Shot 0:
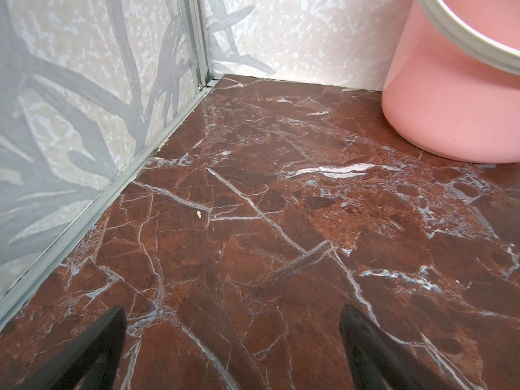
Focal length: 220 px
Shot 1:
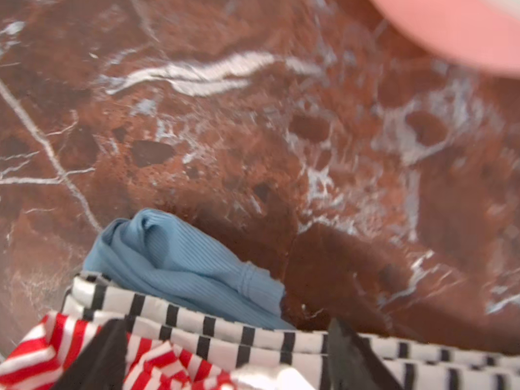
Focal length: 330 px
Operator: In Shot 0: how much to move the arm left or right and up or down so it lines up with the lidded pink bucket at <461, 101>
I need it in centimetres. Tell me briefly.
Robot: Adjust 20.6 centimetres right and 6.9 centimetres up.
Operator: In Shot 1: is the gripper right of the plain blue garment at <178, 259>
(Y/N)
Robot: Y.
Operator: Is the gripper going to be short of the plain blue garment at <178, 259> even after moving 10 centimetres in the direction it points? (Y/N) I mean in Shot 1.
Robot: N.
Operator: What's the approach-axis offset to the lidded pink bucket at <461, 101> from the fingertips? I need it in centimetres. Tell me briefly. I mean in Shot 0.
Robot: Approximately 14.7 centimetres.
